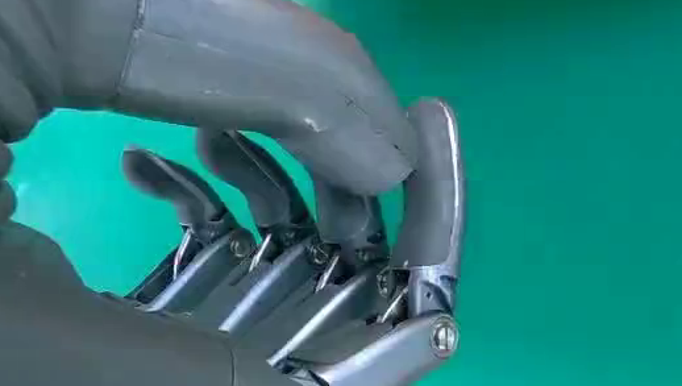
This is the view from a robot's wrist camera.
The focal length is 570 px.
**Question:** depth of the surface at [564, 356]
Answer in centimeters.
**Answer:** ~18.9 cm.

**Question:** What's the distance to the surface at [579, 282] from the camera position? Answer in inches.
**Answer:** ~7.1 in.

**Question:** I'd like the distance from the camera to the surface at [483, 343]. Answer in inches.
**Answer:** ~7.9 in.

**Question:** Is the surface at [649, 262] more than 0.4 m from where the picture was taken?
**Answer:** No.

